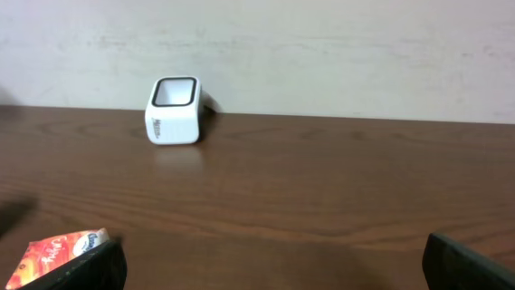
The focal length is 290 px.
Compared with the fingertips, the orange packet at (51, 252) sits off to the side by 206 mm to the left.
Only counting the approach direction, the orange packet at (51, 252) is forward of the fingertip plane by 137 mm.
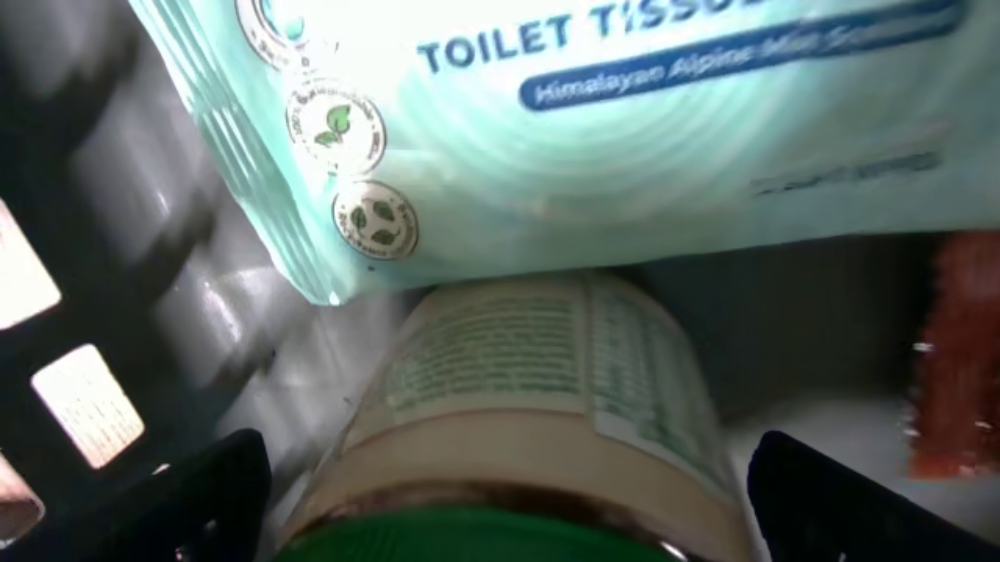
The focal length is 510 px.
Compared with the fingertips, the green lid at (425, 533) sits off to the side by 6 mm to the left.
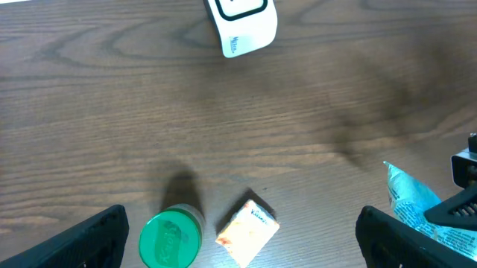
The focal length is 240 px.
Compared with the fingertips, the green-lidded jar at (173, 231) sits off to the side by 72 mm to the left.
